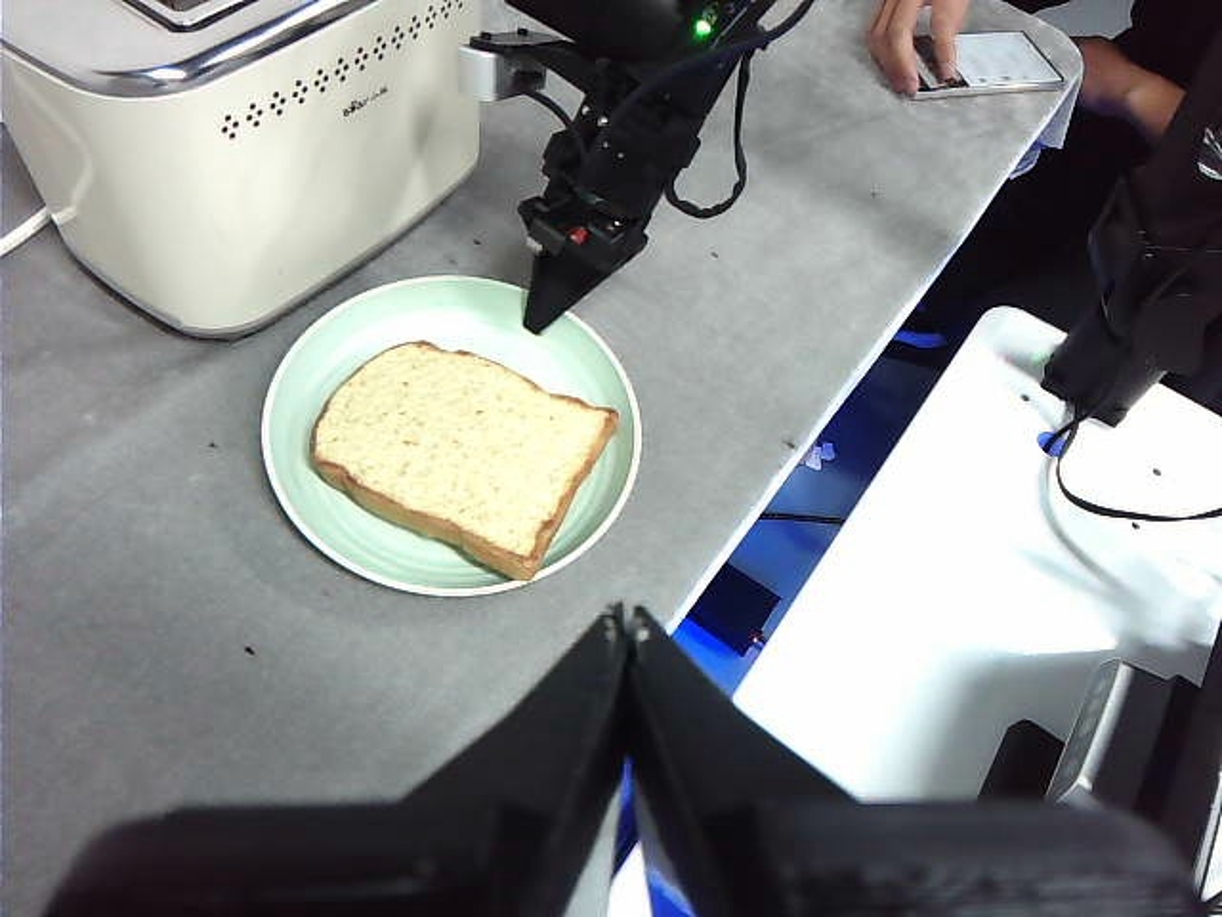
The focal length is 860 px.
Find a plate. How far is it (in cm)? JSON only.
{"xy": [461, 314], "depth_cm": 51.9}
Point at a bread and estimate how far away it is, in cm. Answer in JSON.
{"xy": [447, 444], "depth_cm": 46.0}
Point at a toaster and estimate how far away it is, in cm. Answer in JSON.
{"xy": [222, 151], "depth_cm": 39.6}
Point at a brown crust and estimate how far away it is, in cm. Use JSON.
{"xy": [516, 564], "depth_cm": 42.5}
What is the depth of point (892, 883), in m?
0.05
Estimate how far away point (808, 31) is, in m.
0.77
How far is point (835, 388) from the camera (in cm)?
55.4
